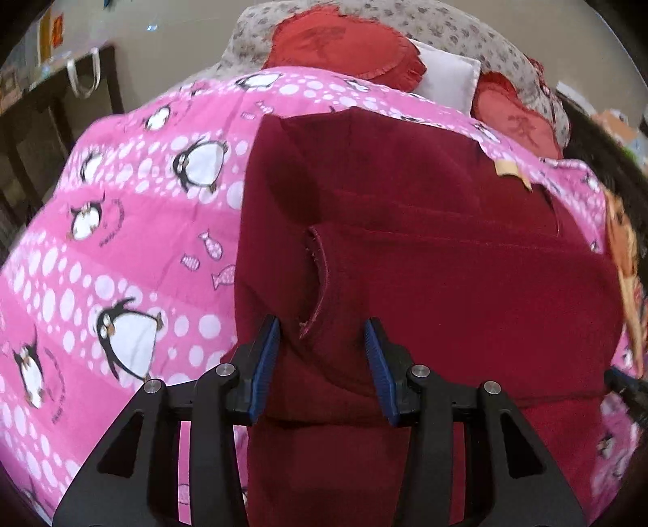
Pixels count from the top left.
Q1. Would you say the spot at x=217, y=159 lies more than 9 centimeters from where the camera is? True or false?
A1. True

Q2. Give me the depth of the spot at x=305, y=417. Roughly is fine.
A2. The spot at x=305, y=417 sits about 9 centimeters away.

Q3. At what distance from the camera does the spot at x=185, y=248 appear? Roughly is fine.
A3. It's 15 centimeters away.

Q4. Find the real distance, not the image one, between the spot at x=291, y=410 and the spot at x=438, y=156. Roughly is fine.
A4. Around 18 centimeters.

